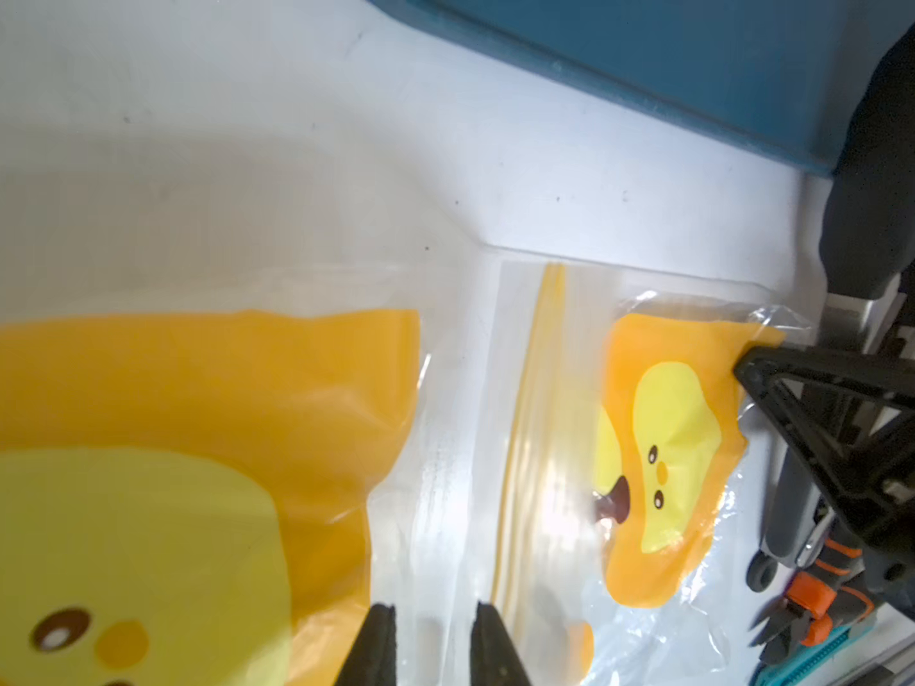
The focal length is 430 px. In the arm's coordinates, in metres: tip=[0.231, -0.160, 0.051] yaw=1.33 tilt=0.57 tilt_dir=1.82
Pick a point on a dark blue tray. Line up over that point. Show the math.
Dark blue tray: pixel (755, 73)
Spot straight below the gripper: (373, 540)
Error right in the image ≈ 0.138 m
Error up in the image ≈ 0.136 m
Image right, in the arm's axes = (cos(yaw), sin(yaw)) = (cos(1.33), sin(1.33)) = (0.238, 0.971)
Image up, in the arm's axes = (-sin(yaw), cos(yaw)) = (-0.971, 0.238)
Move = error right * image right + error up * image up = 0.138 * (0.238, 0.971) + 0.136 * (-0.971, 0.238) = (-0.099, 0.166) m
New position = tip + move = (0.231, -0.160) + (-0.099, 0.166) = (0.132, 0.006) m
Distance to move = sqrt((-0.099)^2 + 0.166^2) = 0.193 m
Lined up already (within 0.02 m)? 0.193 >= 0.02, so no
